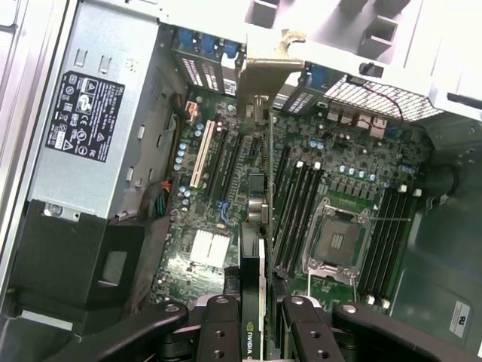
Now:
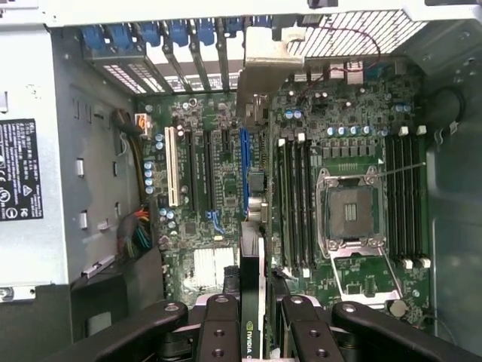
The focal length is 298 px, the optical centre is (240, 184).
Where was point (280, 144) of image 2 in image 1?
[298, 165]
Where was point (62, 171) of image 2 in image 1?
[131, 131]
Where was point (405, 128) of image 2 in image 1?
[404, 187]
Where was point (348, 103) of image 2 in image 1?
[364, 150]
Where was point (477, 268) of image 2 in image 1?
[424, 319]
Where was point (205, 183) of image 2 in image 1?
[225, 177]
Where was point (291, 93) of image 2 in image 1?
[320, 126]
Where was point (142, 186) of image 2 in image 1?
[172, 162]
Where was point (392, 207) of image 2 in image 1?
[373, 248]
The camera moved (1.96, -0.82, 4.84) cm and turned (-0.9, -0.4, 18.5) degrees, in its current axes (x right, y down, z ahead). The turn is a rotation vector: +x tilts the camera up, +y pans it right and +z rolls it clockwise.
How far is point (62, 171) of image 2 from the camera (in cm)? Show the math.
In image 1: (131, 131)
Lens distortion: small
Corrected for the turn = (131, 131) rotated by (0.9, 0.4, -18.5) degrees = (121, 163)
Shift in x = 121 - 62 = 59 px
Pixels from centre = 121 - 240 = -119 px
Depth = (focal length * move right - pixels from centre * move ahead) / shift = (298 * 1.96 - (-119) * 4.84) / 59 = (584.08 - (-575.96)) / 59 = 1160.04 / 59 = 19.7 cm
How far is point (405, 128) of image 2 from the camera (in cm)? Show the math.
In image 1: (404, 187)
Lens distortion: small
Corrected for the turn = (404, 187) rotated by (0.9, 0.4, -18.5) degrees = (399, 130)
Shift in x = 399 - 405 = -6 px, too small to triangulate
Depth: about 31.6 cm
